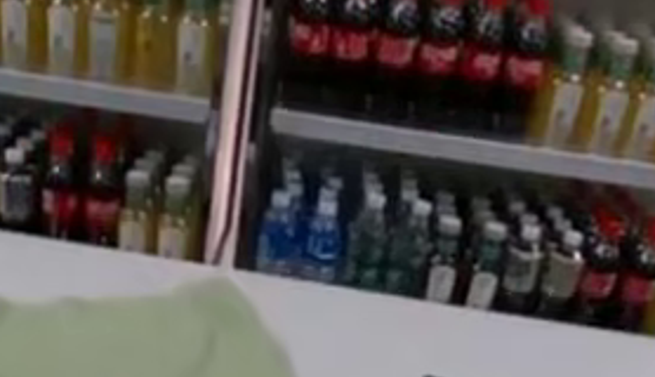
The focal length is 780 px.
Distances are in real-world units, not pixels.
(1) How far apart, point to point, are the spot at <293, 45> and the spot at <569, 232>? Use a full sentence.
Solution: In the real scene, the spot at <293, 45> and the spot at <569, 232> are separated by 0.59 m, point to point.
(2) how far away is the spot at <333, 168> from the camera in this shot
Use a full sentence.
Solution: In this image, the depth of the spot at <333, 168> is roughly 1.56 m.
(3) what depth is the spot at <133, 232> at
Use a full sentence.
Solution: As far as I can tell, the spot at <133, 232> is 1.38 m from the camera.
(4) Tell me the distance from the viewpoint to the spot at <540, 17>. Use a full sentence.
Solution: The spot at <540, 17> sits 1.31 m from the camera.
